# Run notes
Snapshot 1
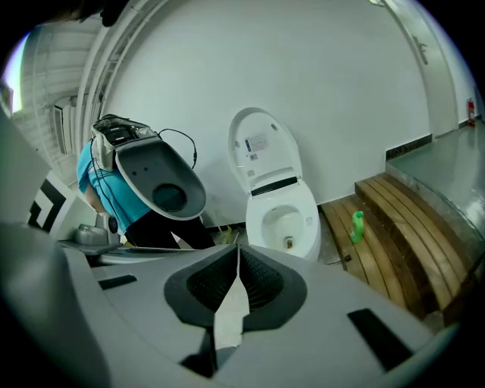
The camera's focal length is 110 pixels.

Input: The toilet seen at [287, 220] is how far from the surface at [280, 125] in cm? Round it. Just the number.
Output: 59
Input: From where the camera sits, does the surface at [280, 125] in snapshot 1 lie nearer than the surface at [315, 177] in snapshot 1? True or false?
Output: true
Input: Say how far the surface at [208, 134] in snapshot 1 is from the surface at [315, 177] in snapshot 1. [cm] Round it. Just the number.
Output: 84
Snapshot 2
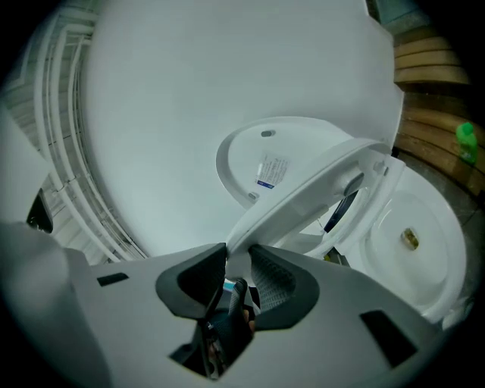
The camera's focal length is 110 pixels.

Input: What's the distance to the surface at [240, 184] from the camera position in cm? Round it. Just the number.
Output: 48
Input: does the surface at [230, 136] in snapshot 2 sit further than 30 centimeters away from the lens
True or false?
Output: true
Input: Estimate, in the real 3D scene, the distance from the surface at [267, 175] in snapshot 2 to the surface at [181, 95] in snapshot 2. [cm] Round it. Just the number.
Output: 48
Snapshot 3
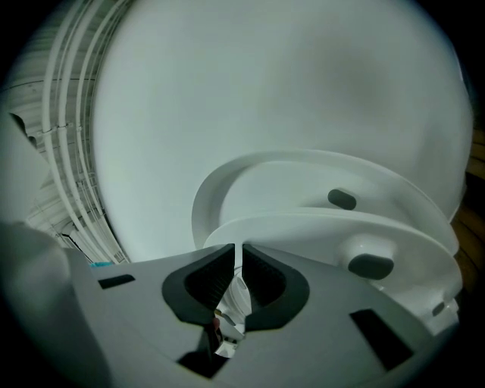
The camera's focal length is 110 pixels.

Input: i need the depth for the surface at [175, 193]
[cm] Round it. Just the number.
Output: 22
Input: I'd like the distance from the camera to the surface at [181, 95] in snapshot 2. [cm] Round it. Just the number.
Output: 35
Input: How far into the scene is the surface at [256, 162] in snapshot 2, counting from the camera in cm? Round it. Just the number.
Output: 42
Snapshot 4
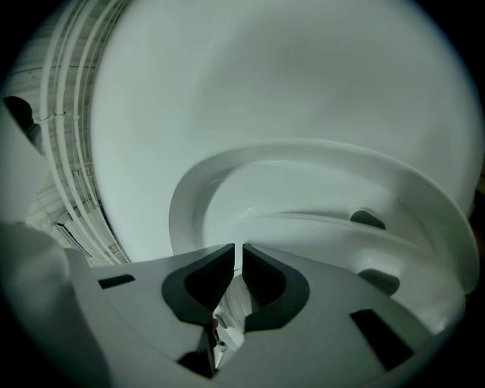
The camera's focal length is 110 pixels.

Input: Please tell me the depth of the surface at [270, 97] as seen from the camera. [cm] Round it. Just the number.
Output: 10
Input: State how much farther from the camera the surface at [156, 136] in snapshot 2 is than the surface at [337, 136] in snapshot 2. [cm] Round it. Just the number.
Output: 19
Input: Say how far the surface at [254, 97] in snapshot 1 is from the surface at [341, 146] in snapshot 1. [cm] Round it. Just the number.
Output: 67
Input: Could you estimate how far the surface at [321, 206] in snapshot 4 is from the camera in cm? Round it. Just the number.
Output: 10
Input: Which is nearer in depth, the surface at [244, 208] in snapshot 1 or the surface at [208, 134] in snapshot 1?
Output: surface at [208, 134] in snapshot 1
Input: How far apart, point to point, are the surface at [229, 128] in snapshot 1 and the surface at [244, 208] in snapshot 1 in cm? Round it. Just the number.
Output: 68
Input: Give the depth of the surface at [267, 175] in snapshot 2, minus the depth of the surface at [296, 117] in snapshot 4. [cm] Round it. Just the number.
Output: 33
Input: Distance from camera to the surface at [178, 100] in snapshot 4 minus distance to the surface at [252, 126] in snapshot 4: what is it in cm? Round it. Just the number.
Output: 3
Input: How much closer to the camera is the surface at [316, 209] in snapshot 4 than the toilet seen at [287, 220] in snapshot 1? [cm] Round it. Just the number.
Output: 57
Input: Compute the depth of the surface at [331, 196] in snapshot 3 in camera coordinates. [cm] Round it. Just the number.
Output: 11
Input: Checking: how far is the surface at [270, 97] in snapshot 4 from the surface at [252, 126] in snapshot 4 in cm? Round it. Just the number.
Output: 4
